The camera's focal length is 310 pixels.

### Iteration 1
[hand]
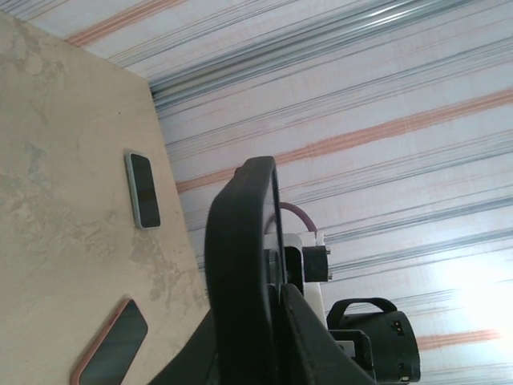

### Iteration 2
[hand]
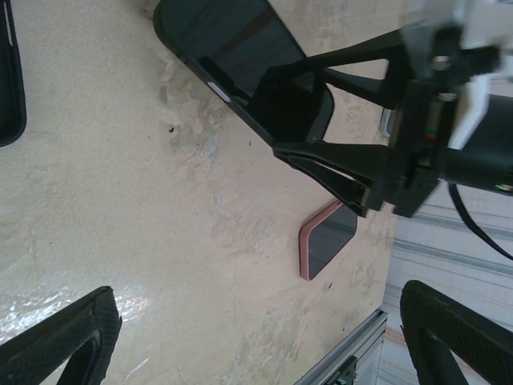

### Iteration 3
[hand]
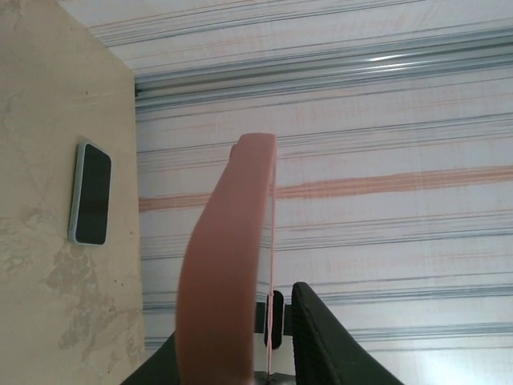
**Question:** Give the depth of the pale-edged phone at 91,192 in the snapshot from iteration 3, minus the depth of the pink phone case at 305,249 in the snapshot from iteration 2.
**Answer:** 97mm

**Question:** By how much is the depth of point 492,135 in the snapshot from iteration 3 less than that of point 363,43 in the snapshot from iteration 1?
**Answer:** 98mm

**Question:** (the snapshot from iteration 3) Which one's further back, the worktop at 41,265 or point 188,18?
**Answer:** point 188,18

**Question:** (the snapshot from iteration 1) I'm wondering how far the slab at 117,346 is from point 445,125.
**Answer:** approximately 782mm

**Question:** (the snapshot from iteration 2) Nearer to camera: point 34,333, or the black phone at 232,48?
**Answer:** point 34,333

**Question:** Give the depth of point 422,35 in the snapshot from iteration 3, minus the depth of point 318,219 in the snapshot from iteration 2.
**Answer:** 207mm

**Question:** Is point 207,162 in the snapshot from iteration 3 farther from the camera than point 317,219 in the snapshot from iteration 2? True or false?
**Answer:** true

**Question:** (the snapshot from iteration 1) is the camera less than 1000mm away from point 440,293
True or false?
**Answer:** true

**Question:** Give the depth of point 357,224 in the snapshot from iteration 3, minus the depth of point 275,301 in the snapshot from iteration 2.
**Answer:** 293mm

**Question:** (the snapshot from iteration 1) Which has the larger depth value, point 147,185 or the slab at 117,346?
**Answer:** point 147,185

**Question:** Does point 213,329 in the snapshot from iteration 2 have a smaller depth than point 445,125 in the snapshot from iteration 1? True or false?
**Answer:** true

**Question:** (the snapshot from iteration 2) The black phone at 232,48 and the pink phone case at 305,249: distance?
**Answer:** approximately 246mm

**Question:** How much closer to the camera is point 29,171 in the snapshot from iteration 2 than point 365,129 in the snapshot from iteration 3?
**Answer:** 504mm

